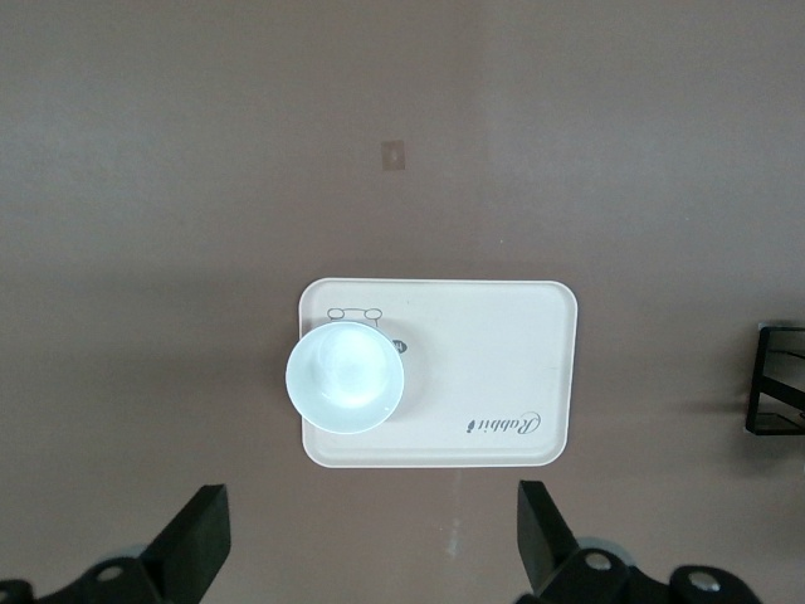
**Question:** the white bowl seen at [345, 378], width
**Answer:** 119 millimeters.

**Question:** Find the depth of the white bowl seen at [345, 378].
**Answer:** 536 millimeters.

